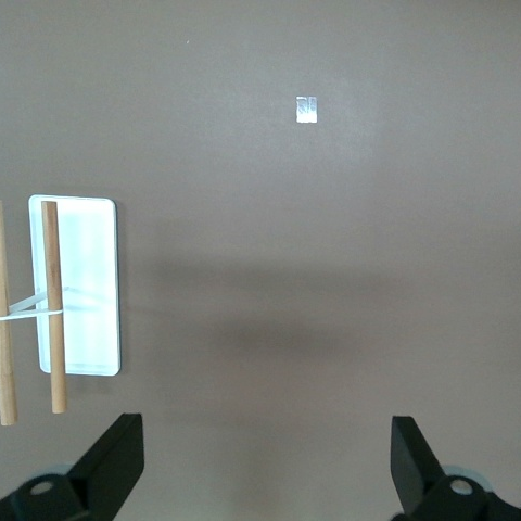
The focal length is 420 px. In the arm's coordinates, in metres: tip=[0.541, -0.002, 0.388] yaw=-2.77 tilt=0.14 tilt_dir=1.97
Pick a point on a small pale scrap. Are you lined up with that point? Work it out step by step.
Small pale scrap: pixel (305, 102)
Spot straight below the gripper: (286, 245)
Error right in the picture ≈ 0.027 m
Error up in the picture ≈ 0.176 m
Picture right, in the arm's axes = (cos(yaw), sin(yaw)) = (cos(-2.77), sin(-2.77)) = (-0.932, -0.363)
Picture up, in the arm's axes = (-sin(yaw), cos(yaw)) = (0.363, -0.932)
Move = error right × picture right + error up × picture up = 0.027 × (-0.932, -0.363) + 0.176 × (0.363, -0.932) = (0.039, -0.174) m
New position = tip + move = (0.541, -0.002) + (0.039, -0.174) = (0.580, -0.176) m
Distance to move = √(0.039² + (-0.174)²) = 0.178 m
Lined up (within 0.02 m)? 0.178 ≥ 0.02, so no
